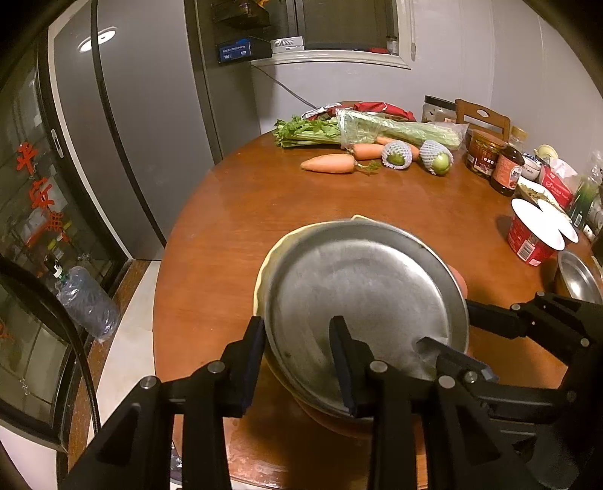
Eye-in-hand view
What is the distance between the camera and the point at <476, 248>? 230mm
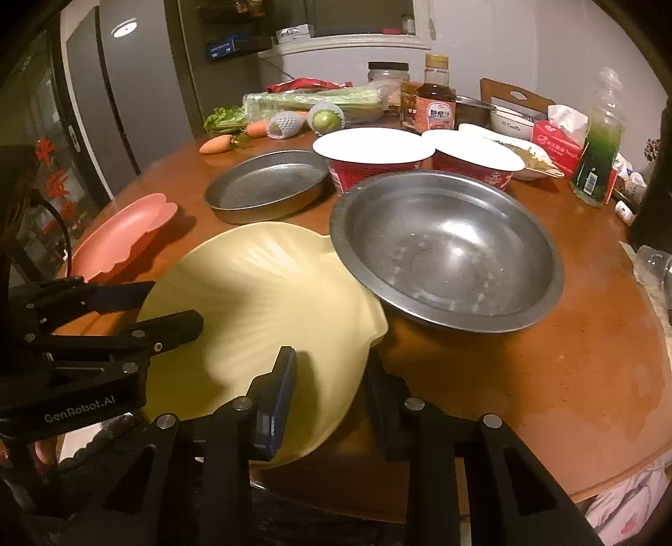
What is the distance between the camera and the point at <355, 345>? 119mm
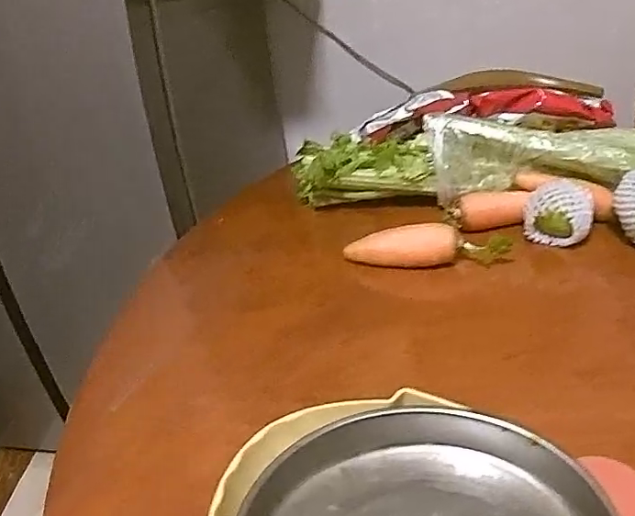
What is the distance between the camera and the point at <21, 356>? 1222mm
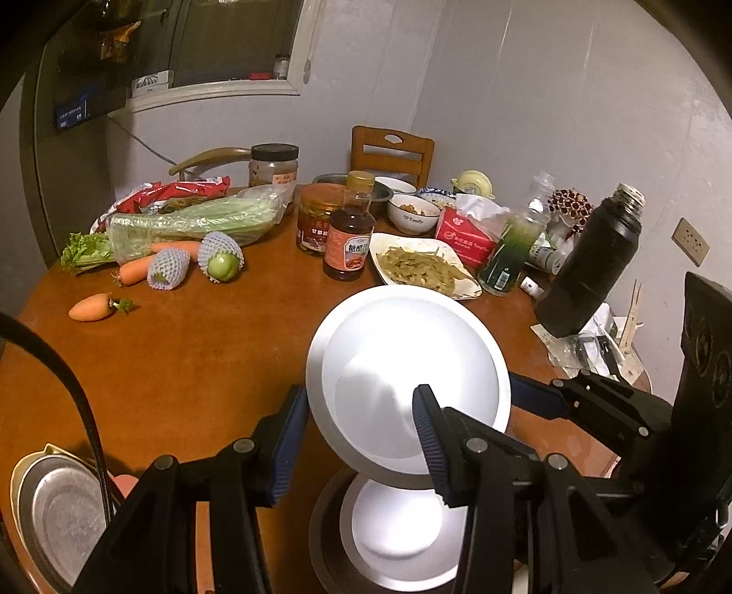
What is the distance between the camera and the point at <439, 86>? 976mm
